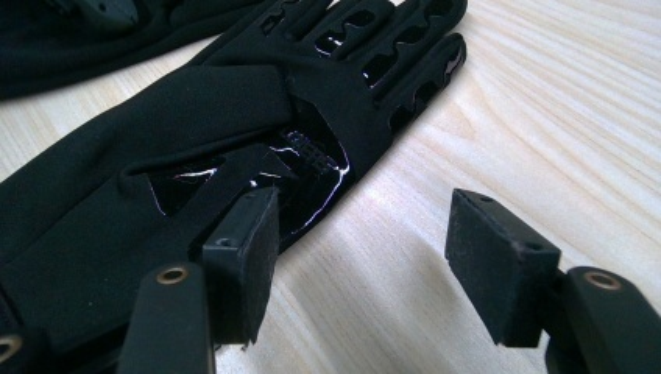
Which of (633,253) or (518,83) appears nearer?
(633,253)

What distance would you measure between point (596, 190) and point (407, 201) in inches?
2.79

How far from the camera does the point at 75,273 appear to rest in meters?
0.10

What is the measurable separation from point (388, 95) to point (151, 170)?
0.10m

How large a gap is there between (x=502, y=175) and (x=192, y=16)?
0.538ft

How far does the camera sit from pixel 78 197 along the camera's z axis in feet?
0.42

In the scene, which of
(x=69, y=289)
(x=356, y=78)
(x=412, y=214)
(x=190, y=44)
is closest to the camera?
(x=69, y=289)

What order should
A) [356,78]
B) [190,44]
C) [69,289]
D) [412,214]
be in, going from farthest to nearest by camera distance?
1. [190,44]
2. [356,78]
3. [412,214]
4. [69,289]

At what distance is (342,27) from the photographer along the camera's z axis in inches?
6.07

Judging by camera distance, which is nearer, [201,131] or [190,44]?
[201,131]

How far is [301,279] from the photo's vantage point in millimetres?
116

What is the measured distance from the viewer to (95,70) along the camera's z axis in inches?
6.47

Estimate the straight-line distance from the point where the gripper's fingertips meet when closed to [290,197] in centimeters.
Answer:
2.8

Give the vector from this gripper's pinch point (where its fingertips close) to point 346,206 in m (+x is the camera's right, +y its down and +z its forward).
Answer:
(-0.002, 0.001, 0.015)

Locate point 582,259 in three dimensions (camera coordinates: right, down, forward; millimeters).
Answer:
(86, 25, 115)

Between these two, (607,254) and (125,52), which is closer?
(607,254)

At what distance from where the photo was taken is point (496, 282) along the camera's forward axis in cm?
7.3

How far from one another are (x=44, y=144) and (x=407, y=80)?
161mm

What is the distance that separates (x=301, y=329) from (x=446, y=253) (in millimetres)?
55

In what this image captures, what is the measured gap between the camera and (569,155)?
13.4 cm

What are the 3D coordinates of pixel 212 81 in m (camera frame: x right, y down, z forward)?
(-0.049, -0.044, 0.143)

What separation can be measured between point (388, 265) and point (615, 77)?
13.6cm

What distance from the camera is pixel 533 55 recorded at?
159 millimetres

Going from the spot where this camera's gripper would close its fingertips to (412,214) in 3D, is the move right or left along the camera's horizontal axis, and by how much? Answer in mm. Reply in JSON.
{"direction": "right", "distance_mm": 22}

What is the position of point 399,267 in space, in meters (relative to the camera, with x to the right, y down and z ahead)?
(0.024, 0.028, 0.117)

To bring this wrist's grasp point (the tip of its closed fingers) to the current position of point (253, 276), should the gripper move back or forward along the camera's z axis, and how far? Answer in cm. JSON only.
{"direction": "back", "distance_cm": 4.0}

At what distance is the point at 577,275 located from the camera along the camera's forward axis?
64mm
